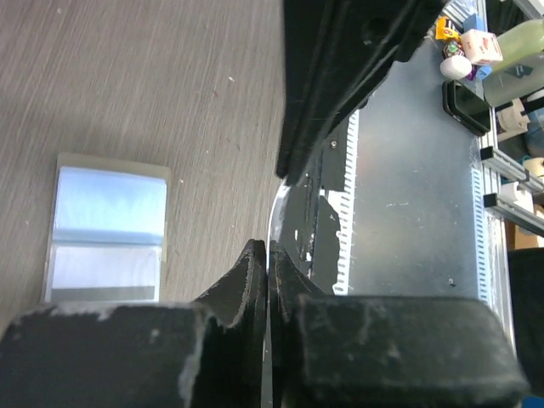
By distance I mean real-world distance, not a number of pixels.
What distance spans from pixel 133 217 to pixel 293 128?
23.3 centimetres

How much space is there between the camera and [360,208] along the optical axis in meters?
0.511

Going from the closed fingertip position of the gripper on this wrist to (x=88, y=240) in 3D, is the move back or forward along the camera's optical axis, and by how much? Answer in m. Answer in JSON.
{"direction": "forward", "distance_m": 0.151}

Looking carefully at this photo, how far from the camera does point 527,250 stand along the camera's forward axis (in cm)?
71.6

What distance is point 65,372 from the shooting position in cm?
3.0

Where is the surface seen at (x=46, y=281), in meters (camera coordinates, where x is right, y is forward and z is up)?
(-0.195, 0.283, -0.065)

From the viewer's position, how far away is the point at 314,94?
13.1 centimetres

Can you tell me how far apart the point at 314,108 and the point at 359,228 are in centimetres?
38.9

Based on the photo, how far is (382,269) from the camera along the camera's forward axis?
0.510 m

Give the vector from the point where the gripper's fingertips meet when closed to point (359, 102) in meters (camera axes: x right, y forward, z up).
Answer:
(0.047, 0.018, 0.070)

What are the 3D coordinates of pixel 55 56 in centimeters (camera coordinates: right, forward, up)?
(-21.5, 32.7, 14.8)

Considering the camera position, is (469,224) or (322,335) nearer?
(322,335)

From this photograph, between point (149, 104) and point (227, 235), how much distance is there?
170 millimetres

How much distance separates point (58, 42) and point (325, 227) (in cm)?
37.2

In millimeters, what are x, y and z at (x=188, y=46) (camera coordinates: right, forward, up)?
(-105, 410, 197)

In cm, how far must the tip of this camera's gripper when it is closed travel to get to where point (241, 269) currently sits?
4.4

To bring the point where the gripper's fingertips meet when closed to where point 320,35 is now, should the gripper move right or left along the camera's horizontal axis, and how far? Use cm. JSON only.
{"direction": "right", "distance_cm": 2.0}

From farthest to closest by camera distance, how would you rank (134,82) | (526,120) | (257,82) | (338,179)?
1. (526,120)
2. (338,179)
3. (257,82)
4. (134,82)

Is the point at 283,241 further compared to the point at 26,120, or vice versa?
the point at 283,241

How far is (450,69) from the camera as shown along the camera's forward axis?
71.2 centimetres

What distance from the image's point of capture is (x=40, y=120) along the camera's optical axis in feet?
1.014

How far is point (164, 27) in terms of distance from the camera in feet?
1.302

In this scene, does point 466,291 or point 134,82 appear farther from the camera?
point 466,291

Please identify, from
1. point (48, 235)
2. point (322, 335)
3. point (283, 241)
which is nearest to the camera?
point (322, 335)

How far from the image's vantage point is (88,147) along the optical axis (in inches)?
12.85

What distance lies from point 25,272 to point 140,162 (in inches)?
5.61

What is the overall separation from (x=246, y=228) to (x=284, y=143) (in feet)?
0.853
